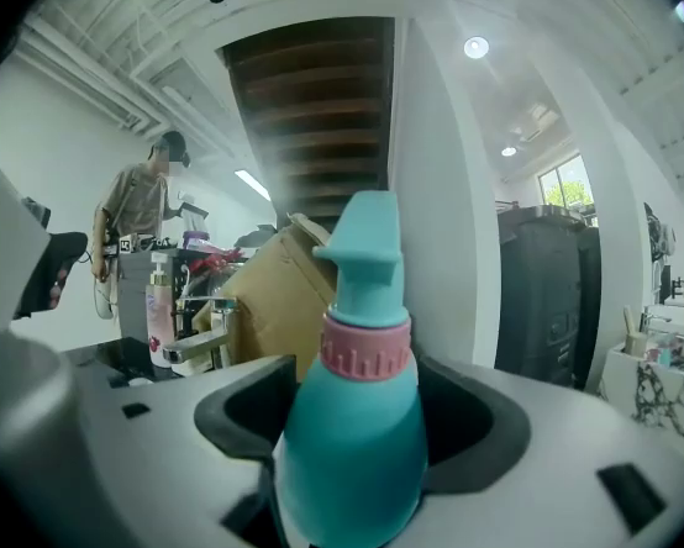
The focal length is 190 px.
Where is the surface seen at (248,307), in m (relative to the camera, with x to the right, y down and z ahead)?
(-0.177, 0.065, 0.335)

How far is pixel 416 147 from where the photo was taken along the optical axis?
3.260ft

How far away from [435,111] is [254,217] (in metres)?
3.452

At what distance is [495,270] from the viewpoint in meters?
0.470

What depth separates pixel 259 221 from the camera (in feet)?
11.417

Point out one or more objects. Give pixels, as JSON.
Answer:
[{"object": "spray bottle", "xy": [354, 448]}]

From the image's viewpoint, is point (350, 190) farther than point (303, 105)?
Yes

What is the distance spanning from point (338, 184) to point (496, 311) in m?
1.870

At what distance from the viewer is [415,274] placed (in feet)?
3.886

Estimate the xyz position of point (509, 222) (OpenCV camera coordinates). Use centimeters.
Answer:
(65.7, -20.0, 55.7)

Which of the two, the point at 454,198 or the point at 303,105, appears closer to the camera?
the point at 454,198

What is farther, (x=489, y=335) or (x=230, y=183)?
(x=230, y=183)

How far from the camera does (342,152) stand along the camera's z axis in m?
1.585

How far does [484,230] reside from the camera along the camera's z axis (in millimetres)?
477

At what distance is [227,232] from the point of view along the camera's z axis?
2.724 m

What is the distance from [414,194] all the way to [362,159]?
814 mm

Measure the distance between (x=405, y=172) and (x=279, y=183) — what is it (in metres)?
1.358

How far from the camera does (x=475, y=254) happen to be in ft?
1.594
